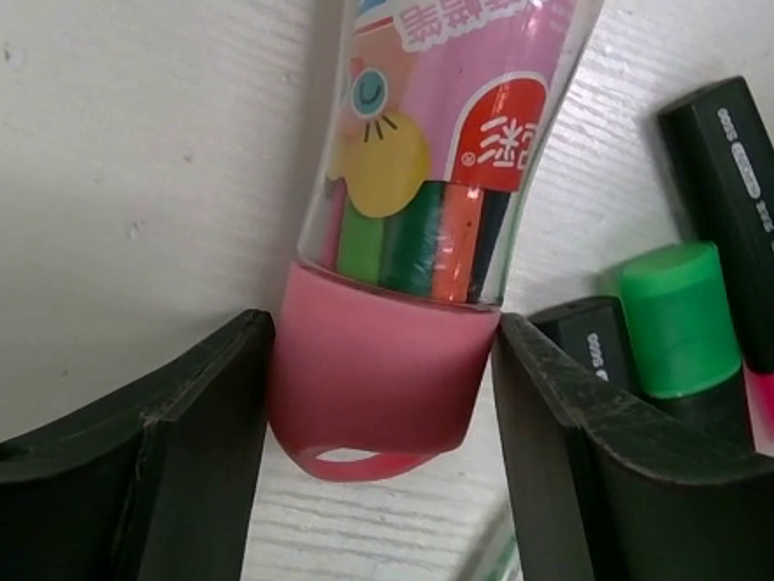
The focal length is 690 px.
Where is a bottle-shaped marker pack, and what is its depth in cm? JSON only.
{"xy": [458, 48], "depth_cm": 11.5}
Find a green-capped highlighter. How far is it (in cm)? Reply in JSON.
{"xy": [681, 322], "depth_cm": 16.3}
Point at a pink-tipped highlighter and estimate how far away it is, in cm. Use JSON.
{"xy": [762, 258], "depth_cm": 16.8}
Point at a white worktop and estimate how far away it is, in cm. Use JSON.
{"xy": [18, 83], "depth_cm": 13.7}
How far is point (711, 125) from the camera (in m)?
0.163
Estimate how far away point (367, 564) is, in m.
0.166
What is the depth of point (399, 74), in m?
0.118
